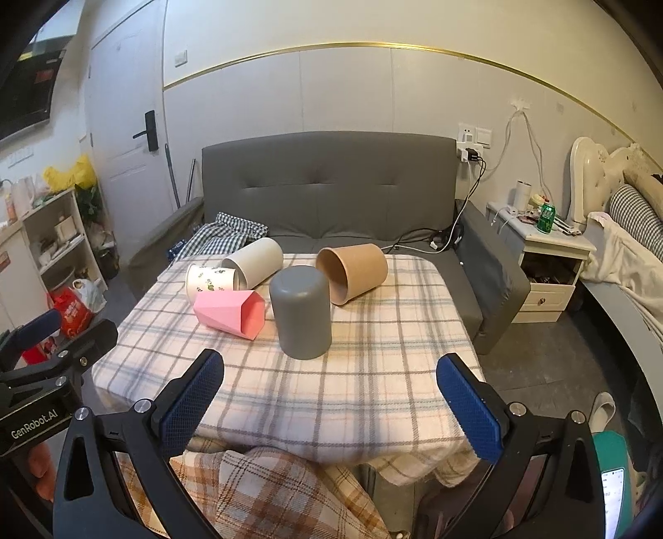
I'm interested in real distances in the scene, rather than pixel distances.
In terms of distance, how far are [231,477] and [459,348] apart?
1.017 ft

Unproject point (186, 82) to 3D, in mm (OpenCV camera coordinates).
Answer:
(-755, -1019, 867)

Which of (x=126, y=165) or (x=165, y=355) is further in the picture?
(x=126, y=165)

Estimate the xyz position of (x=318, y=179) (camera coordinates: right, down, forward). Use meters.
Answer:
(-0.055, -0.406, 0.994)

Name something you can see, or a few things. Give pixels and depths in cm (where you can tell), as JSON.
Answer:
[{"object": "grey cup", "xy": [302, 311], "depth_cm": 27.2}, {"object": "pink faceted cup", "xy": [231, 312], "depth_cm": 30.9}, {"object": "plaid blanket", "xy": [257, 498]}, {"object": "plaid table", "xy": [373, 373], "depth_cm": 28.9}, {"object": "plain white cup", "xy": [254, 261], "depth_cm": 41.5}, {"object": "brown paper cup", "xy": [351, 272], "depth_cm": 35.7}]

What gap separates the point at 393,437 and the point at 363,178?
3.078ft

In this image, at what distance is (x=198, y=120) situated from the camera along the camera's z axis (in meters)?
0.99

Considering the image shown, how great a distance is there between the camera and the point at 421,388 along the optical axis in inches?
10.43

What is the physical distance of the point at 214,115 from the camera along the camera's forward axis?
977 millimetres

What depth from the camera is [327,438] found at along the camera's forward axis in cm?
22.0

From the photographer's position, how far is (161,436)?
52 millimetres

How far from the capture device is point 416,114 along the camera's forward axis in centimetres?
88.6

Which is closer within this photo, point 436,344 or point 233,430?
point 233,430

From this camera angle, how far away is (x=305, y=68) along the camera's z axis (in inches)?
32.65

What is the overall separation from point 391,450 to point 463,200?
1.06 m

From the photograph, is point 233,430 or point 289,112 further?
point 289,112

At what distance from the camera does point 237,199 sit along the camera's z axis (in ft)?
3.52

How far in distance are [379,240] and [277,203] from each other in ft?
1.52
